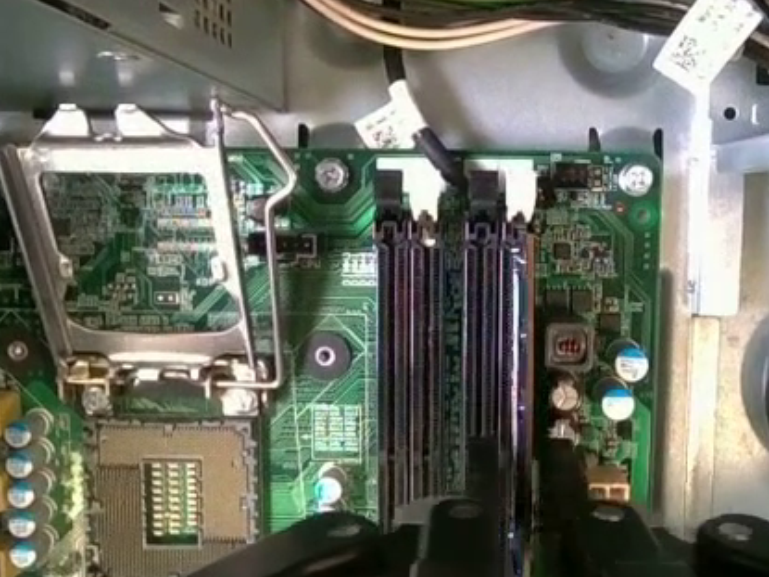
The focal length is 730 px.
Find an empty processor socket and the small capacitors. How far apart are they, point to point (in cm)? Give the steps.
Empty processor socket: pixel (173, 492), depth ~ 17.9 cm
Small capacitors: pixel (619, 407), depth ~ 17.1 cm
Offset in the image plane ~ 11.1 cm
Depth offset = 17.9 - 17.1 = 0.8 cm
Total distance = sqrt(offset in the image plane**2 + depth offset**2) = sqrt(11.1**2 + 0.8**2) = 11.1 cm
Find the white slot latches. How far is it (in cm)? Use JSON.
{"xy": [516, 193], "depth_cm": 15.8}
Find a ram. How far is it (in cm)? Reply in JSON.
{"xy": [519, 364], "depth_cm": 16.4}
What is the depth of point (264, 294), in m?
0.173
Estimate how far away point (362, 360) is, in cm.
17.8
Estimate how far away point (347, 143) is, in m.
0.182
